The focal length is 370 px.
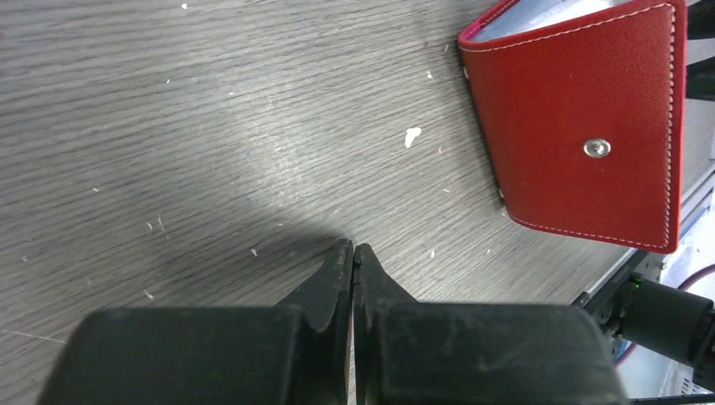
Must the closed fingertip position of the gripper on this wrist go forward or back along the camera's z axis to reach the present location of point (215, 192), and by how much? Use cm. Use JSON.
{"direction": "back", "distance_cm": 3.3}

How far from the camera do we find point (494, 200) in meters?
0.21

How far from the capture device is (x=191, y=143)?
0.360ft

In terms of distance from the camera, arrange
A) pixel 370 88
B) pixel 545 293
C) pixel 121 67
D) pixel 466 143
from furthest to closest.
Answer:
pixel 545 293, pixel 466 143, pixel 370 88, pixel 121 67

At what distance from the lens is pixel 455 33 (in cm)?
16.3

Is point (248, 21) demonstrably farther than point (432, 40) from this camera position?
No

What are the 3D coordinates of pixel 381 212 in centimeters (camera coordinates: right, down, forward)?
(1.1, 0.3, 16.0)

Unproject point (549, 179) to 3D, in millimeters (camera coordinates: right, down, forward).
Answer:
(90, -12, 169)

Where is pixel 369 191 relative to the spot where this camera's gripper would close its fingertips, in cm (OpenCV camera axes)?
(0.8, -2.3, 0.4)

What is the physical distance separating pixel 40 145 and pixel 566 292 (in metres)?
0.34

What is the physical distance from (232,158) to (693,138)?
52.2cm

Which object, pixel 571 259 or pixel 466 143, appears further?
pixel 571 259

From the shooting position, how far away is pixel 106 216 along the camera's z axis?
0.330 feet

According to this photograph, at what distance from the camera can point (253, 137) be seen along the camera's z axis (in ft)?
0.39

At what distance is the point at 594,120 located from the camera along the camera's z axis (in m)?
0.14

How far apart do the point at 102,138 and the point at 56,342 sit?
0.06m

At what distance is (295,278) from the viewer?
0.14 metres

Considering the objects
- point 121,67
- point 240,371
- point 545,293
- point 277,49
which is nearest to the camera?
point 240,371

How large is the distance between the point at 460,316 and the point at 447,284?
0.570ft

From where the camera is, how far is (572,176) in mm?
161

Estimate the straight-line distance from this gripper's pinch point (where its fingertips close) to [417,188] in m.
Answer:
0.04

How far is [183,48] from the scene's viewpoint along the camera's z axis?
0.10 m

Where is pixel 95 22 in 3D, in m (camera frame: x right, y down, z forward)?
(-0.066, -0.046, 0.090)

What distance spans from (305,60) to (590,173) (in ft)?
0.41

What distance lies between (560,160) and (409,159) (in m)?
0.07

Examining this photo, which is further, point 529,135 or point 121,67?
point 529,135

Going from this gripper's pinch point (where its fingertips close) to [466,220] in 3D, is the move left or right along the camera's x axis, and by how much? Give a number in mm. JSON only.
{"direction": "right", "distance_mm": 62}
